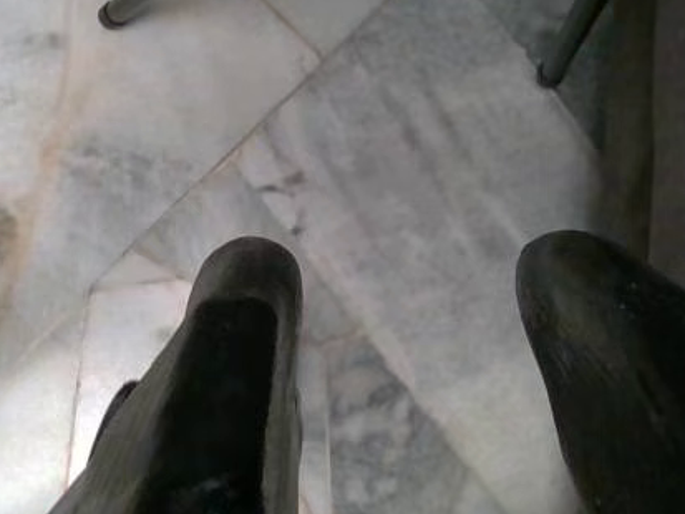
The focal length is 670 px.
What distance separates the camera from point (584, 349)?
8.2 cm

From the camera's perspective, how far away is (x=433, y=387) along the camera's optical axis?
2.224 ft

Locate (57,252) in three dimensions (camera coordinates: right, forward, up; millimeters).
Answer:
(-273, 628, 4)

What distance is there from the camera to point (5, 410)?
24.58 inches

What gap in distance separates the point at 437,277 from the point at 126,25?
0.39 meters

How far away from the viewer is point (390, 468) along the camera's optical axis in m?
0.68

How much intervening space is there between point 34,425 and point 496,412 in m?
0.45

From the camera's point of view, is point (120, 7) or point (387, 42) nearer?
point (120, 7)

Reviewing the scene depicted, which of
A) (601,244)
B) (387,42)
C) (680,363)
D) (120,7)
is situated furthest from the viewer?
(387,42)

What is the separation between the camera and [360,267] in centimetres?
66.8

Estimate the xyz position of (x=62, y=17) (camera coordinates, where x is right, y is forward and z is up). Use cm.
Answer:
(-27.2, 62.5, 23.3)

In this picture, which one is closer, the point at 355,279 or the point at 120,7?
the point at 120,7

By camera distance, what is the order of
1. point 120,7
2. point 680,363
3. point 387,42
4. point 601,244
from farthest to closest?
point 387,42 → point 120,7 → point 601,244 → point 680,363

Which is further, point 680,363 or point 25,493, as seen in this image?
point 25,493

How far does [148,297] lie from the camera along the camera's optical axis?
63.9cm

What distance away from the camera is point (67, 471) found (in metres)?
0.63

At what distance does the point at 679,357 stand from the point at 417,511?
2.160 feet

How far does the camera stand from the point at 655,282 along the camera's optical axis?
0.08 metres

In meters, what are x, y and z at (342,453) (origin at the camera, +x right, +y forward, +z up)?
(-0.001, 0.671, -0.193)

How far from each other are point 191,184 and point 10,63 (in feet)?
0.69

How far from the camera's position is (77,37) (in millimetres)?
627

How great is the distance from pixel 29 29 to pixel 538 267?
2.159 feet

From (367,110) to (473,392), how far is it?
300mm
